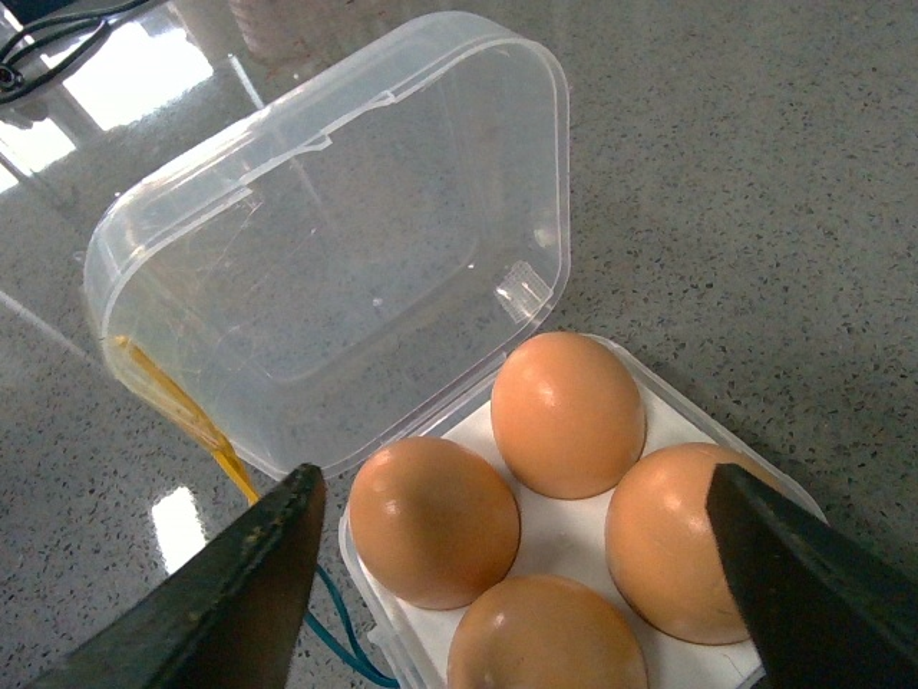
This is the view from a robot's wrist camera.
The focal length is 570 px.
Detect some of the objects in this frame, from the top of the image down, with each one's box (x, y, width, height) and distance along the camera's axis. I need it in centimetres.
- brown egg: [491, 333, 154, 167]; 13.4 cm
- brown egg: [349, 438, 172, 172]; 12.7 cm
- brown egg: [605, 444, 172, 201]; 11.3 cm
- brown egg: [448, 574, 199, 115]; 10.9 cm

